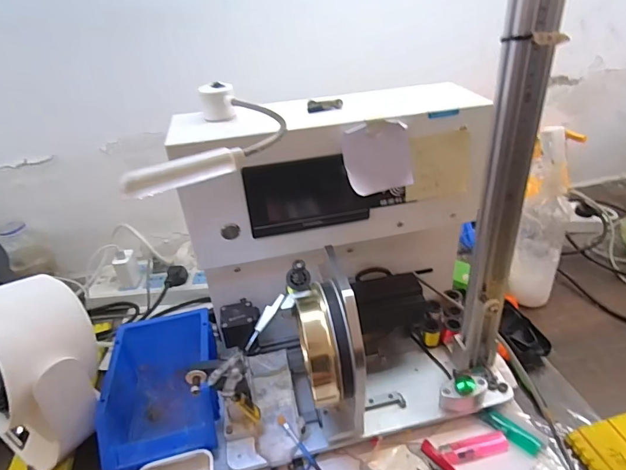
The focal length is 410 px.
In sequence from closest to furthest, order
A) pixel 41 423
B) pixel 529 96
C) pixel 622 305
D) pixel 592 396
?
pixel 529 96
pixel 41 423
pixel 592 396
pixel 622 305

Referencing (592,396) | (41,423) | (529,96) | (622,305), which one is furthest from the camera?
(622,305)

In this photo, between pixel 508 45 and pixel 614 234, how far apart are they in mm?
596

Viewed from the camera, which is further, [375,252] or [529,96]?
[375,252]

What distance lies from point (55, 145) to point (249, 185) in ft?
1.569

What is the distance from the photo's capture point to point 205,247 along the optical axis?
465mm

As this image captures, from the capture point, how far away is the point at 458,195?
48.9cm

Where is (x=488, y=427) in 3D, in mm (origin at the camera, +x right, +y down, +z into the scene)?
(210, 228, 493)

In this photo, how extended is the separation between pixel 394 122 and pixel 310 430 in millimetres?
363

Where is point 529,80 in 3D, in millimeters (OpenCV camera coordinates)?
(191, -136, 350)

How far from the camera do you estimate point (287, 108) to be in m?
0.457

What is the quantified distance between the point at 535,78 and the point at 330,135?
0.208 m

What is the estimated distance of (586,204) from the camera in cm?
78.8

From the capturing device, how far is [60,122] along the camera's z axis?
27.71 inches

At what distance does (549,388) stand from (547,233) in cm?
21.0

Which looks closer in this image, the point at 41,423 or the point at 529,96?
the point at 529,96

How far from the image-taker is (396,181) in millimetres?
455

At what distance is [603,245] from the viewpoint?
73.7 cm

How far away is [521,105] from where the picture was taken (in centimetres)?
35.8

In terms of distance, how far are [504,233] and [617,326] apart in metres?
0.322

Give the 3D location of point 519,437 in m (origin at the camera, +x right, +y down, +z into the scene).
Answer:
(0.238, 0.232, 0.475)

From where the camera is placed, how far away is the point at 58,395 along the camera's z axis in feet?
1.503

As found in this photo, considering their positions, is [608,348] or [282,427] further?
[608,348]
